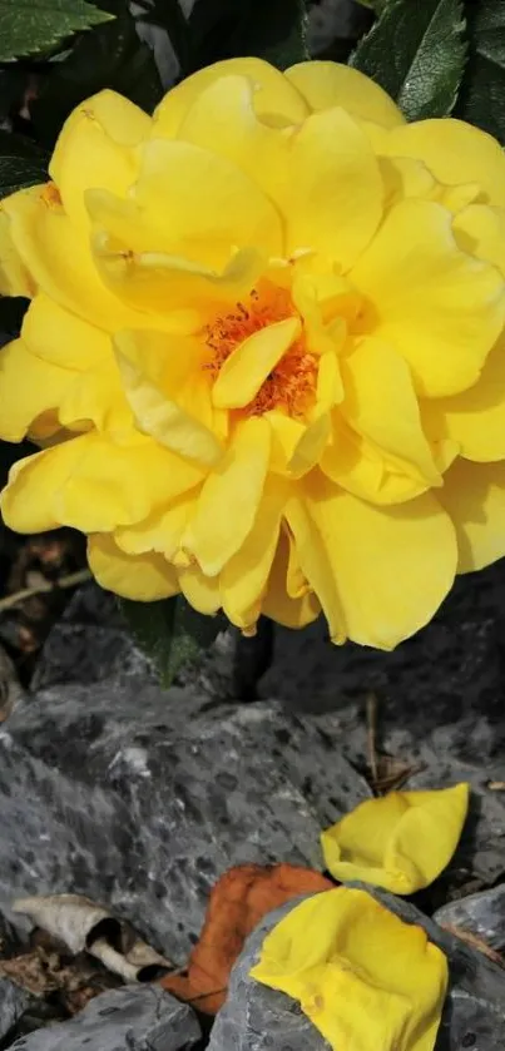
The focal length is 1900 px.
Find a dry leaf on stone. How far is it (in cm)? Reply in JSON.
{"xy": [237, 926], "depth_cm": 37.3}
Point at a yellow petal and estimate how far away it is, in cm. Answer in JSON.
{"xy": [375, 561], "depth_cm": 28.6}
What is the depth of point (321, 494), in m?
0.286
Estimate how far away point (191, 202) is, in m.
0.268
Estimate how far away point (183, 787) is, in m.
0.387
